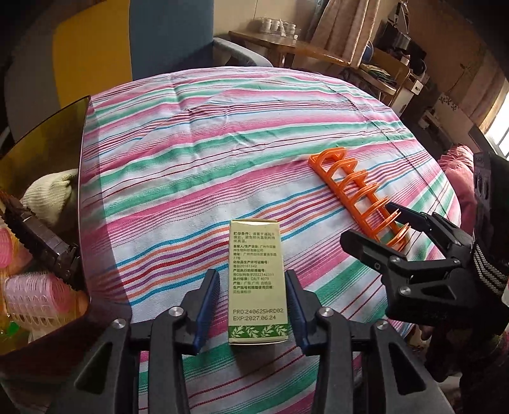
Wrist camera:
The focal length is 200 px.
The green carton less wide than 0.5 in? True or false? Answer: false
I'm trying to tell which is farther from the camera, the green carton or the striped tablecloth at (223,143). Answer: the striped tablecloth
